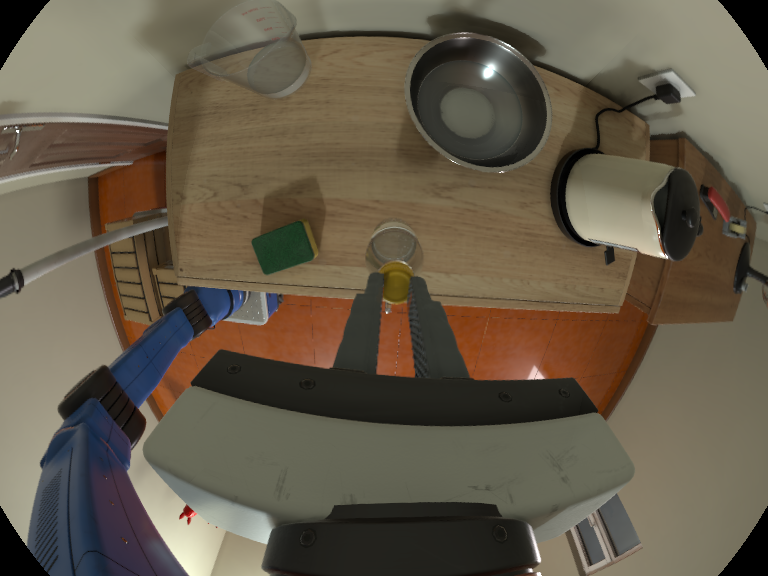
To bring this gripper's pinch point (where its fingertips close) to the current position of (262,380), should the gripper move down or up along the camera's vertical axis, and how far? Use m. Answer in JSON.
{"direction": "down", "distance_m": 0.026}

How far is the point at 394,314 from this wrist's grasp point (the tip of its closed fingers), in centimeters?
115.0

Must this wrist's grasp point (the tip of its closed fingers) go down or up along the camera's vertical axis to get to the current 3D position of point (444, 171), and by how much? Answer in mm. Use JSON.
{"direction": "up", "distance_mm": 177}

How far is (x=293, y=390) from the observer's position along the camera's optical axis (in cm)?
6.6

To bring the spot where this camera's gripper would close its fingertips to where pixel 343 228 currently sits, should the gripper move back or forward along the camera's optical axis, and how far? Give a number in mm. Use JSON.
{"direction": "forward", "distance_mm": 198}

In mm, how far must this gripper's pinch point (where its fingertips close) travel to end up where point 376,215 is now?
221

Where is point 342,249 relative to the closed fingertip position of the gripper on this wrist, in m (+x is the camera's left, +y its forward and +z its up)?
(0.075, 0.210, 0.062)

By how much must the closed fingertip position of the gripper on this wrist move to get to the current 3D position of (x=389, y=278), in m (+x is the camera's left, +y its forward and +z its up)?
(0.005, -0.003, 0.008)

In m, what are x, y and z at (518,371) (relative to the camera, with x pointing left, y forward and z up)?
(-0.853, 1.483, -0.530)

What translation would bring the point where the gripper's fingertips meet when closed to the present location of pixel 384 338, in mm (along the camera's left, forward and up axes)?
(7, 1195, -269)

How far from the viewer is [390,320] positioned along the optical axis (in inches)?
53.64

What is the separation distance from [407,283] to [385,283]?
0.017m

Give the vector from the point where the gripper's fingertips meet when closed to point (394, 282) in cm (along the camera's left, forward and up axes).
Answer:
(0.1, -0.2, 0.5)

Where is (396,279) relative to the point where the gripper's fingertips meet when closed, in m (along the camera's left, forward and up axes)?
(0.000, -0.003, 0.007)

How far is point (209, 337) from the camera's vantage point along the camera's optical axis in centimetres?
144.9

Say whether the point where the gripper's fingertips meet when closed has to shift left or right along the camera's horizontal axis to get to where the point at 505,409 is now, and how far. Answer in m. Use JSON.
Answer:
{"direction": "right", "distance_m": 0.026}

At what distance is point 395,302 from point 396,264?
3.0 centimetres

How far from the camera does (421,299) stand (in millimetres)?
161

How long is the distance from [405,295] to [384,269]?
2.6 cm

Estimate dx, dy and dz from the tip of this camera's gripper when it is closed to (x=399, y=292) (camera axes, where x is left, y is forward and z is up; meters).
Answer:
(-0.003, 0.001, -0.003)
